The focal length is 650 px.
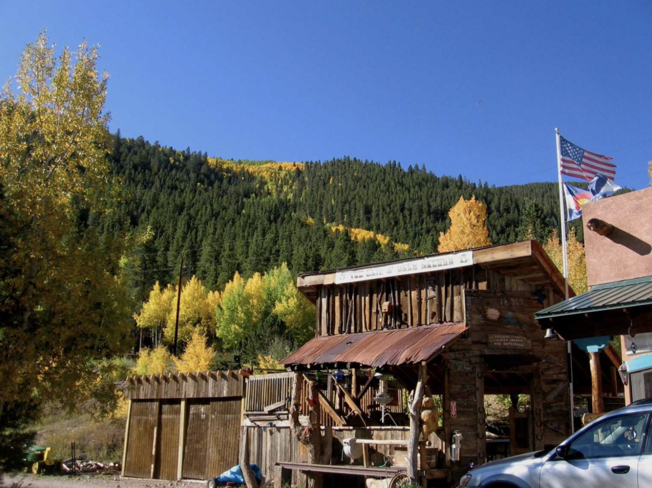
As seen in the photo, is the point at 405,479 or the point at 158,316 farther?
the point at 158,316

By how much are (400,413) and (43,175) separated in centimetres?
1186

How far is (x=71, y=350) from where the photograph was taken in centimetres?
1317

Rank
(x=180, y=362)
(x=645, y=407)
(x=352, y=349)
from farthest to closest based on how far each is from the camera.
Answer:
(x=180, y=362) > (x=352, y=349) > (x=645, y=407)

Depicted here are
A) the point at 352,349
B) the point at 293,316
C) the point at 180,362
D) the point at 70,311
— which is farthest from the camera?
the point at 293,316

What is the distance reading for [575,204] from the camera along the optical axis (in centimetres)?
1864

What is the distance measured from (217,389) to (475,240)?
24.8 m

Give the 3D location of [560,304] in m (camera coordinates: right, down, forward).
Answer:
(4.05, 1.03, 11.25)

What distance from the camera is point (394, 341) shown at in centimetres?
1572

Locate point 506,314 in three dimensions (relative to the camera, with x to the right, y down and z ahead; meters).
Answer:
(4.38, 1.72, 15.84)

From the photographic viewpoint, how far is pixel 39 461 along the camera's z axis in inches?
1006

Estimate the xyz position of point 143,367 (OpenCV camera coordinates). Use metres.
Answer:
(-14.96, 10.10, 53.56)

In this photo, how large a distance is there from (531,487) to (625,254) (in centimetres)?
663

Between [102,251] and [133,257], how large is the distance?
1320mm

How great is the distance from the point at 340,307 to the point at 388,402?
3085mm

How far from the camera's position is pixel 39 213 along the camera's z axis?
12820mm

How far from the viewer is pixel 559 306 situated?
11.0m

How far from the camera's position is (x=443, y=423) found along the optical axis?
14.8 meters

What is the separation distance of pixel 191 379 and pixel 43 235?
9.47m

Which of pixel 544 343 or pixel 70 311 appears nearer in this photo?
pixel 70 311

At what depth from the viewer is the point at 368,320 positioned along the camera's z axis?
706 inches

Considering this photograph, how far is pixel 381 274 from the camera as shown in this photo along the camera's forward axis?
690 inches

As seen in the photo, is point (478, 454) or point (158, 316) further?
point (158, 316)
